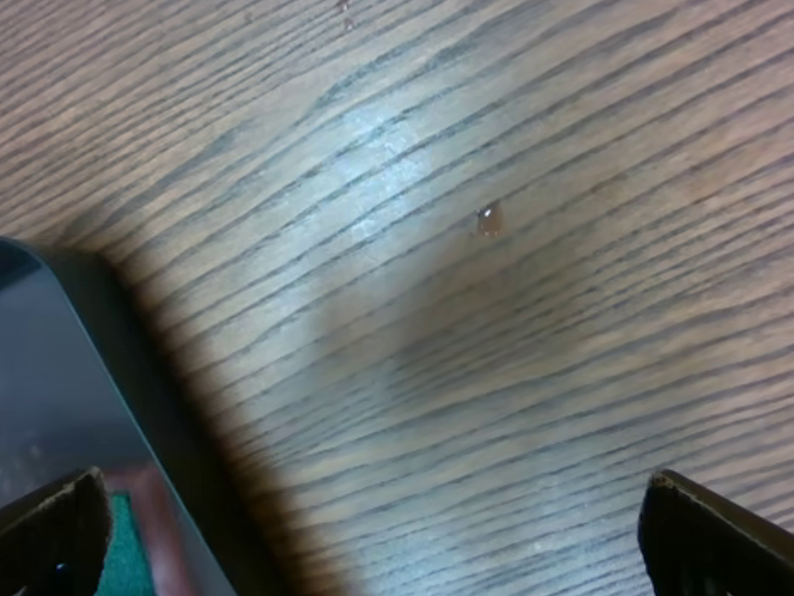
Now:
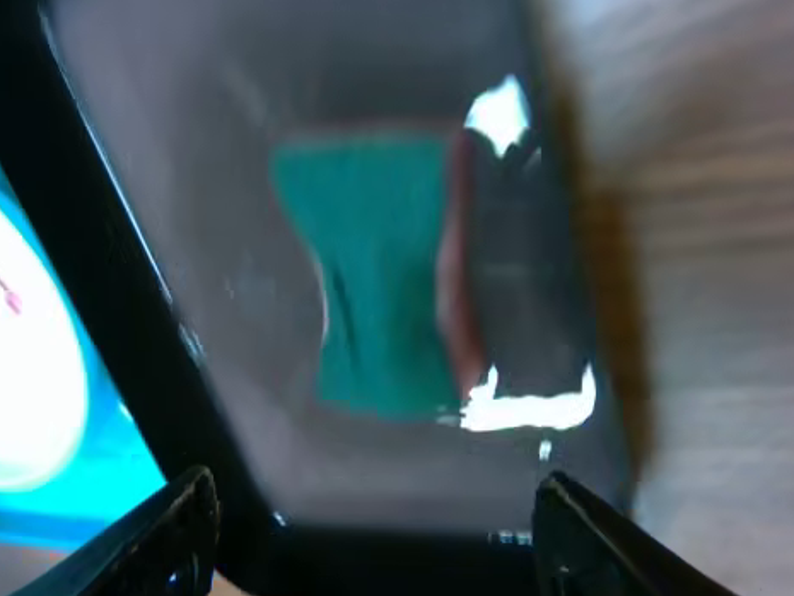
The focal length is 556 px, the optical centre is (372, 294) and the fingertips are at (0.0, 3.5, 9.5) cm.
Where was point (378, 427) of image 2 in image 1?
out of view
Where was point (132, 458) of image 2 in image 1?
out of view
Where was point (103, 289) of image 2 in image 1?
out of view
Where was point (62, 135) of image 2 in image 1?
out of view
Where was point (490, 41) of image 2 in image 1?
[136, 402]
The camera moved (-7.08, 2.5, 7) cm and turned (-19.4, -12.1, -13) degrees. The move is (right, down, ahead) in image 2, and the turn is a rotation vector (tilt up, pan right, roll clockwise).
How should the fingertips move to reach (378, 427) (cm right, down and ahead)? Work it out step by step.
Match in image 1: out of view, so can't triangulate
Depth by eye ≈ 23.4 cm
Right of the camera = (x - centre x) × depth / focal length = (378 - 372) × 23.4 / 556 = 0.3 cm
Down from the camera = (y - centre y) × depth / focal length = (427 - 294) × 23.4 / 556 = 5.6 cm
Offset = (right, down, depth) - fingertips = (0.3, 5.6, 23.4) - (0.0, 3.5, 9.5) = (0.3, 2.1, 13.9) cm
Between the fingers? no
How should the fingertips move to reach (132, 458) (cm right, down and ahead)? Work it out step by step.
Match in image 1: out of view, so can't triangulate
Depth by eye ≈ 31.0 cm
Right of the camera = (x - centre x) × depth / focal length = (132 - 372) × 31.0 / 556 = -13.4 cm
Down from the camera = (y - centre y) × depth / focal length = (458 - 294) × 31.0 / 556 = 9.1 cm
Offset = (right, down, depth) - fingertips = (-13.4, 9.1, 31.0) - (0.0, 3.5, 9.5) = (-13.4, 5.6, 21.5) cm
Between the fingers? no
